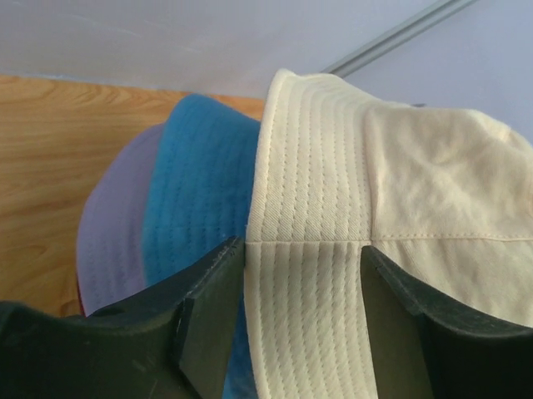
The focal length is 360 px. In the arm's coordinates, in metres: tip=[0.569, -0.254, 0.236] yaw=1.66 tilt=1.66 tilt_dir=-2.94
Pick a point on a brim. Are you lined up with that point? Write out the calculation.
Brim: pixel (303, 250)
Where the gripper would land if lowered vertically: (302, 247)
Gap right in the image: about -0.005 m
Gap up in the image: about -0.007 m
Image right, in the arm's axes = (cos(yaw), sin(yaw)) = (cos(1.66), sin(1.66)) = (-0.089, 0.996)
Image up, in the arm's axes = (-sin(yaw), cos(yaw)) = (-0.996, -0.089)
Move = gap right * image right + gap up * image up = -0.005 * (-0.089, 0.996) + (-0.007) * (-0.996, -0.089) = (0.007, -0.004) m
Target = tip + move = (0.569, -0.254) + (0.007, -0.004) = (0.576, -0.258) m
Length of the move = sqrt(0.007^2 + (-0.004)^2) = 0.008 m
Lined up (within 0.02 m)? 0.008 < 0.02, so yes
